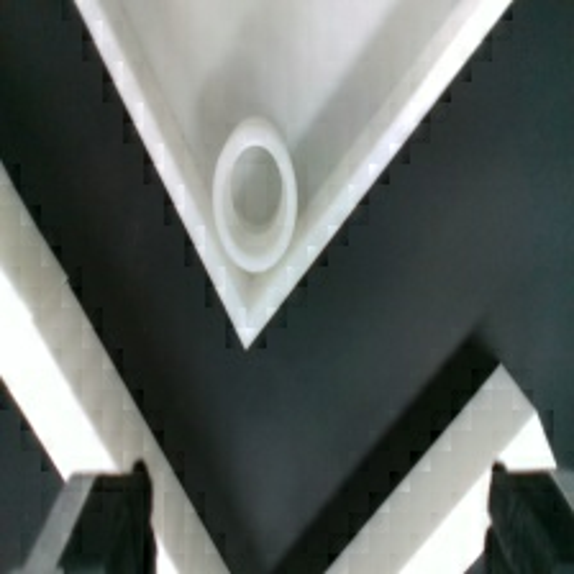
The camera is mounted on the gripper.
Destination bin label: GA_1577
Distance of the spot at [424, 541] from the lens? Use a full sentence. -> From where the picture was taken, the spot at [424, 541] is about 190 mm away.
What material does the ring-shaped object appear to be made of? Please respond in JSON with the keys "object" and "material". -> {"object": "ring-shaped object", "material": "plastic"}
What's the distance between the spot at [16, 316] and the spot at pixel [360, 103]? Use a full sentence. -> The segment joining the spot at [16, 316] and the spot at pixel [360, 103] has a length of 151 mm.
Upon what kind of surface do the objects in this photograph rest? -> A dark, flat surface
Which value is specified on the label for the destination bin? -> GA_1577
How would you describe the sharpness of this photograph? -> The image is soft and slightly blurry, with little fine detail.
